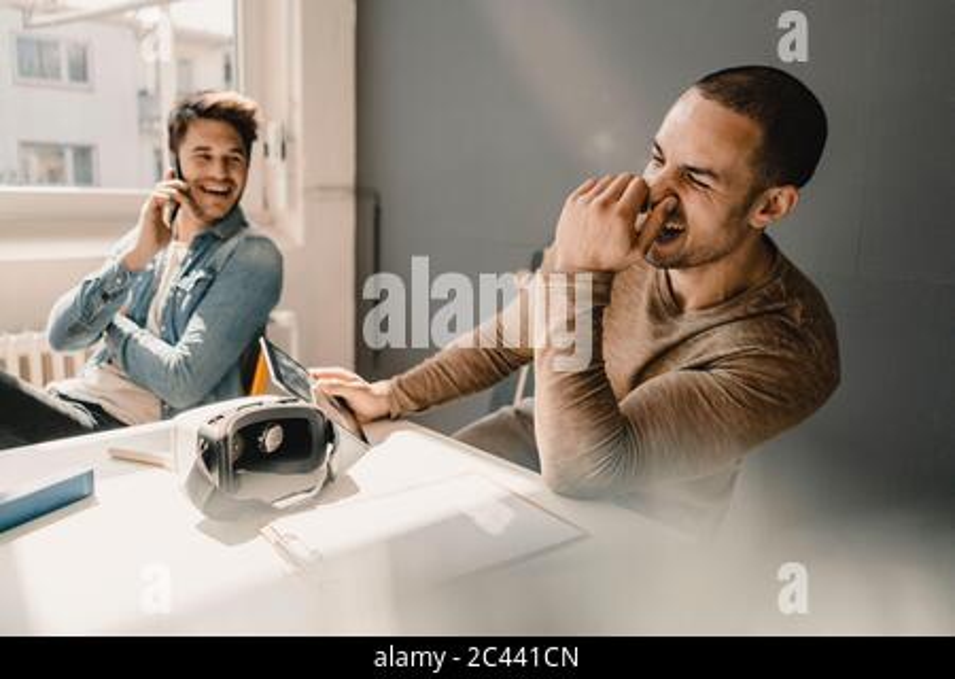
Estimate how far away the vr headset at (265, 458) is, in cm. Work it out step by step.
Edges: (184, 479), (370, 447)
Real span across the line of sight ≈ 24.6 cm
Apparent span = √((370 - 184)² + (479 - 447)²) = 189 px
Focal length ≈ 790 px
Distance from the camera = focal length · real span / apparent span = 790 · 24.6 / 189 = 102.8 cm
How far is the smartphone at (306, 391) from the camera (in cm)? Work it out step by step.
Edges: (262, 353), (367, 439)
Real span across the line of sight ≈ 22.6 cm
Apparent span = √((367 - 262)² + (439 - 353)²) = 136 px
Distance from the camera = focal length · real span / apparent span = 790 · 22.6 / 136 = 131.3 cm
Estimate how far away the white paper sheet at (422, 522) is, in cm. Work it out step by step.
Edges: (289, 560), (557, 516)
Real span across the line of sight ≈ 32.6 cm
Apparent span = √((557 - 289)² + (560 - 516)²) = 272 px
Distance from the camera = focal length · real span / apparent span = 790 · 32.6 / 272 = 94.7 cm
